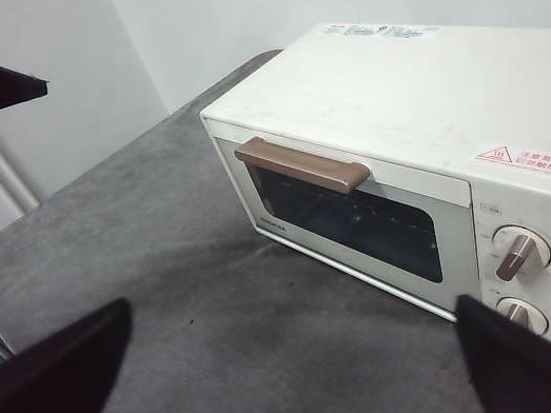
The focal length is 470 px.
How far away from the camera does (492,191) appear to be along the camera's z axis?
29.1 cm

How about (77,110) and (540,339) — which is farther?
(77,110)

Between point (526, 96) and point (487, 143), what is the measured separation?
6.1 cm

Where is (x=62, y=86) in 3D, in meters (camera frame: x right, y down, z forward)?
(-0.644, -0.363, 1.465)

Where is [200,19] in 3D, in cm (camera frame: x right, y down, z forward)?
(-18.4, -46.1, 117.3)

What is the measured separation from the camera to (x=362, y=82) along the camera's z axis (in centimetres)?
42.7

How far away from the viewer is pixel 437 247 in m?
0.378

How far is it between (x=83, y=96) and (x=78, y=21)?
0.223 meters

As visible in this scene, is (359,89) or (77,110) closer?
(359,89)

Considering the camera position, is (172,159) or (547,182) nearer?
(547,182)

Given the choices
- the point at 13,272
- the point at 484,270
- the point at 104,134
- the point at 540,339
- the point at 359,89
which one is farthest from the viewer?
the point at 104,134

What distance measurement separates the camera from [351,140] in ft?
1.199

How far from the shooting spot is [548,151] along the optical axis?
11.35 inches

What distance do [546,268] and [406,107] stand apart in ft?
0.510

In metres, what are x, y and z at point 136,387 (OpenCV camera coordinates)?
(-0.145, 0.190, 0.510)

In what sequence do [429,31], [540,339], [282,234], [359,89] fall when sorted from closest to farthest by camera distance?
[540,339], [359,89], [429,31], [282,234]

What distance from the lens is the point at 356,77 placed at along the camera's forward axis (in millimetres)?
437

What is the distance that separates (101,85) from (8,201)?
0.456 m

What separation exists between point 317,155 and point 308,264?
8.16 inches

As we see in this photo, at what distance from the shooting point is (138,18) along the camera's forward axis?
1358mm

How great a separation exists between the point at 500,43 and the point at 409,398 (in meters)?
0.316

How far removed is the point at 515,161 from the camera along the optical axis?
0.954ft

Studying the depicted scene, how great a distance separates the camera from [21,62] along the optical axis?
1368 mm
